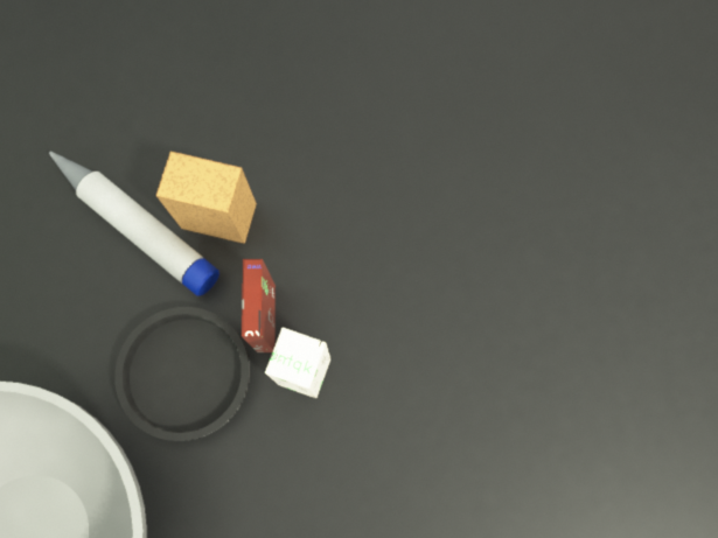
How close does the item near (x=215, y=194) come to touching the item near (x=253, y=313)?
2.5 centimetres
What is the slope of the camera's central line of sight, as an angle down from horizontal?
76°
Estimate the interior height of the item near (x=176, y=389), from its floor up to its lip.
0.8 centimetres
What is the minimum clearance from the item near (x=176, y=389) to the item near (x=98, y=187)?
0.7 centimetres
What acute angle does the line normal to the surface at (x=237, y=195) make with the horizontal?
2°
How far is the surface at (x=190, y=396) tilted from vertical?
90°
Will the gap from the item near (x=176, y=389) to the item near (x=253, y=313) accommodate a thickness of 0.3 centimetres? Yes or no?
yes
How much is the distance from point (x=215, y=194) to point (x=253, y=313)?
6.1 centimetres
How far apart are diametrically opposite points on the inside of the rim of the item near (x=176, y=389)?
6.0 centimetres
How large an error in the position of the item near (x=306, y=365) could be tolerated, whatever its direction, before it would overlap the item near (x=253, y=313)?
0.8 centimetres
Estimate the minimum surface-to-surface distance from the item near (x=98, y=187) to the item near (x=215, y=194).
0.5 centimetres
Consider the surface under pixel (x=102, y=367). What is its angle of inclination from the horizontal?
0°
